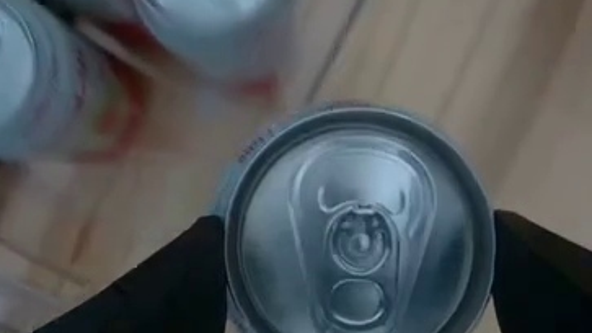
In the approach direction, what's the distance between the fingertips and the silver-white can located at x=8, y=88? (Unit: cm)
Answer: 8.7 centimetres
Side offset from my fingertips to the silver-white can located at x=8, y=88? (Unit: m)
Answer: left: 0.114 metres
